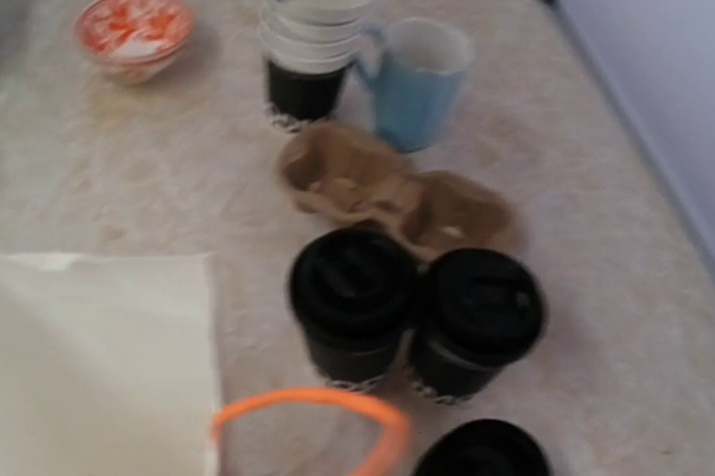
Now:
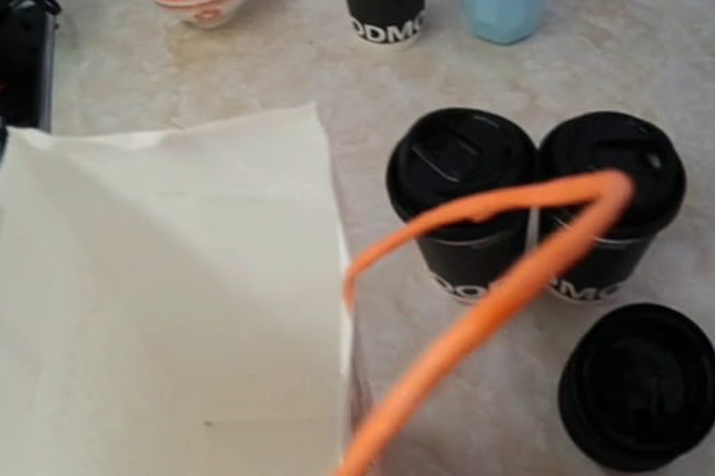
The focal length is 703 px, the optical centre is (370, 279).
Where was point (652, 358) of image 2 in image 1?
[494, 466]
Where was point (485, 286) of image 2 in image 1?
[358, 382]
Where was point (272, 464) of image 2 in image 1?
out of view
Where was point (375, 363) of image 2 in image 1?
[249, 439]
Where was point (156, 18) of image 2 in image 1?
[79, 62]
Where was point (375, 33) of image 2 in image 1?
[288, 122]
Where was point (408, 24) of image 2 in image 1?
[319, 119]
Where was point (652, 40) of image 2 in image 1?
[534, 167]
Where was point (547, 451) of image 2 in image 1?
out of view
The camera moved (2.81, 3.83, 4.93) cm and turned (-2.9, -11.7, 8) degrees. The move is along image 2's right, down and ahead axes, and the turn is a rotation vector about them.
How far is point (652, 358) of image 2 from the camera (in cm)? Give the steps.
Match in image 1: (494, 466)
Lens distortion: too large to triangulate
Depth ≈ 39.9 cm
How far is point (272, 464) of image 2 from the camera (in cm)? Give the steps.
Match in image 1: out of view, so can't triangulate
Depth ≈ 43.0 cm
